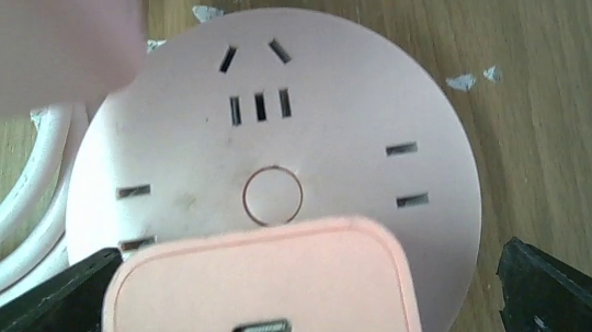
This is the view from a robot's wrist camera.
> how far do I still have to push forward to be even with the white disc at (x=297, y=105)
Options: 13 mm | 28 mm
28 mm
> What is the two-direction offset between the gripper axis and the white disc?
Options: left 5 mm, up 28 mm | left 5 mm, down 28 mm
left 5 mm, up 28 mm
